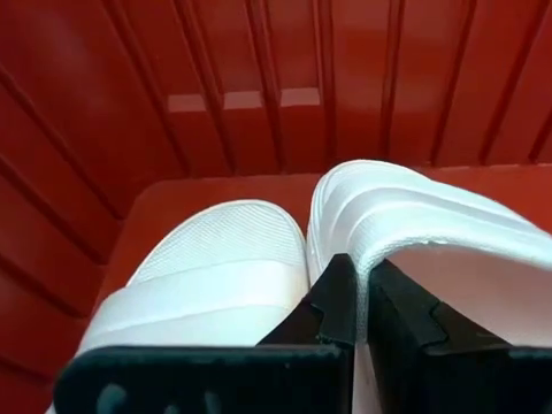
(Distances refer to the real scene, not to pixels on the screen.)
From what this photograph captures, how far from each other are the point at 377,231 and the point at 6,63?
167mm

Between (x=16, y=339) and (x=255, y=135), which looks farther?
(x=255, y=135)

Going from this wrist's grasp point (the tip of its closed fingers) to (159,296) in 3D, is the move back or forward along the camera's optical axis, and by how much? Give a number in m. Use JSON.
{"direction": "forward", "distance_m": 0.045}

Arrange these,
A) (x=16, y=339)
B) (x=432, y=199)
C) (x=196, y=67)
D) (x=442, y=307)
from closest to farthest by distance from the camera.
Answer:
(x=442, y=307) < (x=432, y=199) < (x=16, y=339) < (x=196, y=67)

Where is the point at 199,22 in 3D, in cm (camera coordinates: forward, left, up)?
(18.7, 3.7, 9.0)

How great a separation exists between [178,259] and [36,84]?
0.102m

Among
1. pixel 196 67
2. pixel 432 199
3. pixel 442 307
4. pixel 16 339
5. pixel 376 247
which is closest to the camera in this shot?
pixel 442 307

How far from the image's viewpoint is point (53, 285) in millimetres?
186

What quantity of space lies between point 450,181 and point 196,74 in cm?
16.5

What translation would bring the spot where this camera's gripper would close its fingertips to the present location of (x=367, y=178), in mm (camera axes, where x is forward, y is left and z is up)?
(53, -19, 33)

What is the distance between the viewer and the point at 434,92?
20.0 cm

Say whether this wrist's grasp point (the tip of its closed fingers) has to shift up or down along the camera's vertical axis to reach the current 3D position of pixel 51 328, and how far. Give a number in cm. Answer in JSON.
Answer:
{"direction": "down", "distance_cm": 3.7}

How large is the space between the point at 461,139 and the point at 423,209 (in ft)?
0.416

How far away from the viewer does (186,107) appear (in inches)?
8.74

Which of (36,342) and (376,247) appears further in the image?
(36,342)

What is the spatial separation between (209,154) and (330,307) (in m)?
0.189

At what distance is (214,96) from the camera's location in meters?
0.216

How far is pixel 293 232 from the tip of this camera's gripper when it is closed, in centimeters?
6.9

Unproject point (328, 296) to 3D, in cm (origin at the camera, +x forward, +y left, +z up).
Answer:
(7.7, -1.1, -1.9)

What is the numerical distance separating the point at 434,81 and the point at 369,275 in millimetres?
151

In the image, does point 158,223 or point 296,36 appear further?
point 158,223

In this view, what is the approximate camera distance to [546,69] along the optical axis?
0.600ft

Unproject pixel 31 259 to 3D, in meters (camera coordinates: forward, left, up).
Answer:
(0.174, 0.107, -0.023)

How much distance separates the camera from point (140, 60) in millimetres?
202

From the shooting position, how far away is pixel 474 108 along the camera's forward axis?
0.204 meters

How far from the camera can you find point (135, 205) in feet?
0.825

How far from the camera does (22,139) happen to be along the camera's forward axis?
0.569 feet
